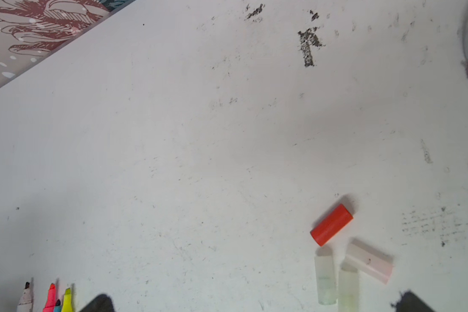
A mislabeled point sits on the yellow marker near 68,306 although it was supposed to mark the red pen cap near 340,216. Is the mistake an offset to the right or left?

left

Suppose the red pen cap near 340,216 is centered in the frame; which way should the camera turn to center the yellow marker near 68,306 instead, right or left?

left

